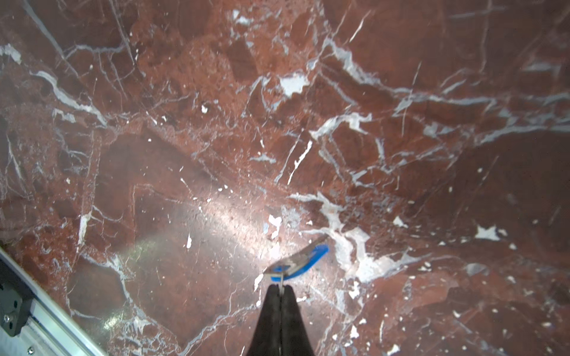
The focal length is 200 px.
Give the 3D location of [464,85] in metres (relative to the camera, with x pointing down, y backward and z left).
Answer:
(-0.054, -0.122, -0.114)

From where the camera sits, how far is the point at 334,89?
142 mm

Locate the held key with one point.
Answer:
(281, 281)

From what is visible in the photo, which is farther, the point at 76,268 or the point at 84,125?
the point at 76,268

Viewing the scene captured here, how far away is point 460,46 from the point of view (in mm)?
121

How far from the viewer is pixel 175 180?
0.610 feet

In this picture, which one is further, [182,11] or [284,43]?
[182,11]

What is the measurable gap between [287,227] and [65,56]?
283 mm

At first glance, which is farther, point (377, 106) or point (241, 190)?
point (241, 190)

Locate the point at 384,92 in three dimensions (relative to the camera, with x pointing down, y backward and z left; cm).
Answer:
(-5.4, -13.4, -7.2)

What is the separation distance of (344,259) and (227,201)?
10.4cm

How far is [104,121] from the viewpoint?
0.20 meters

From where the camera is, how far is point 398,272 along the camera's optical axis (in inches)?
5.57

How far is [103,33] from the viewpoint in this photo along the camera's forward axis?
194 mm

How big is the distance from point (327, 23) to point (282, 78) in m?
0.04

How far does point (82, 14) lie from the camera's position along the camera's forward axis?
0.652 ft

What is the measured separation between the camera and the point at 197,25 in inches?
6.55

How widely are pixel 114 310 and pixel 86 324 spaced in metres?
0.06
